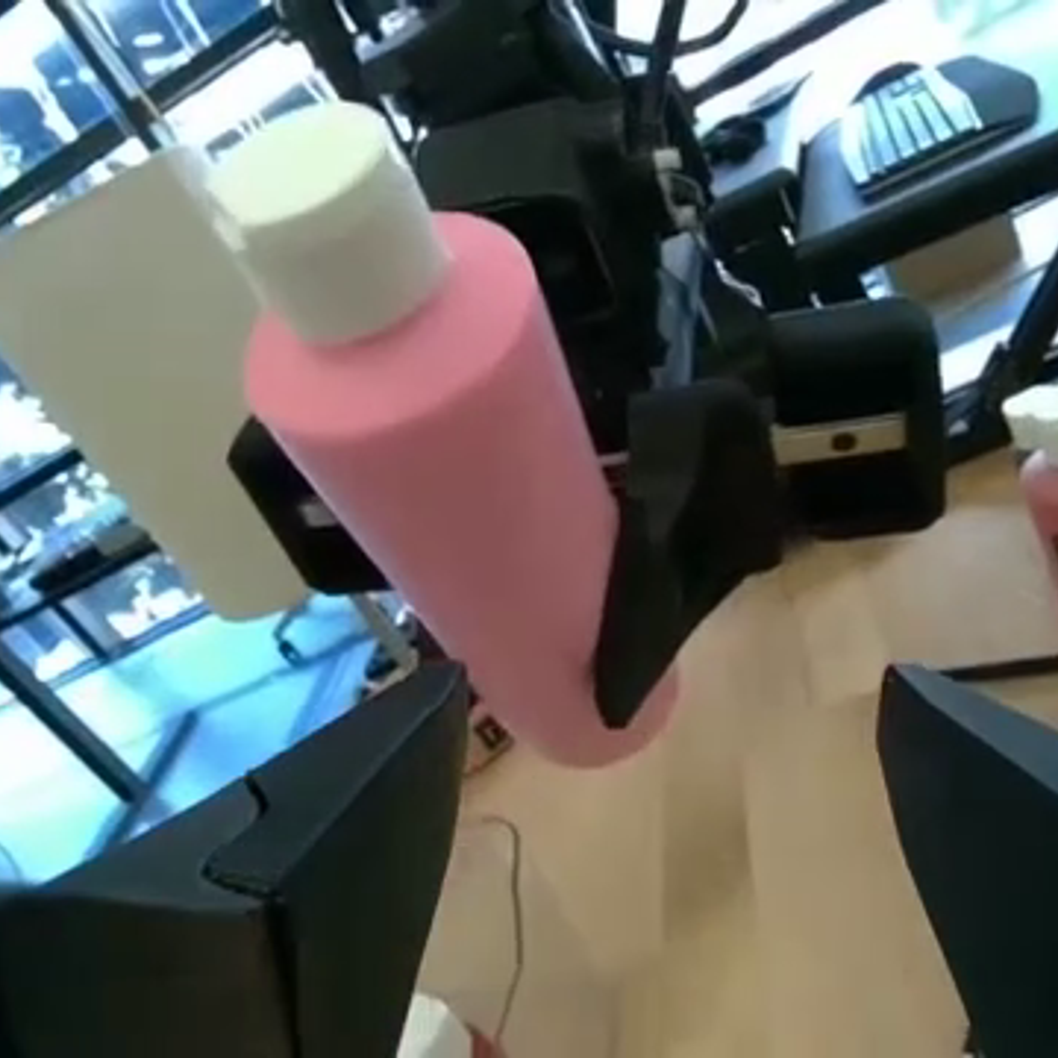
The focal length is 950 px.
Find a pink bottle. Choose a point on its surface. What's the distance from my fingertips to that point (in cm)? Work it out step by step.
Where the fingertips would meet: at (670, 704), depth ~ 11.0 cm
Pink bottle: at (412, 398), depth ~ 13.3 cm
Forward = object depth - fingertip depth = 13.3 - 11.0 = 2.3 cm
Right of the fingertips ~ -3.4 cm
Down from the fingertips ~ -3.9 cm
Total distance = sqrt(forward**2 + right**2 + down**2) = sqrt(2.3**2 + (-3.4)**2 + (-3.9)**2) = 5.7 cm
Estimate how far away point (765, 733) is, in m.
0.53
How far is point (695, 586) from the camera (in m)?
0.23
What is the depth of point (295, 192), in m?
0.12
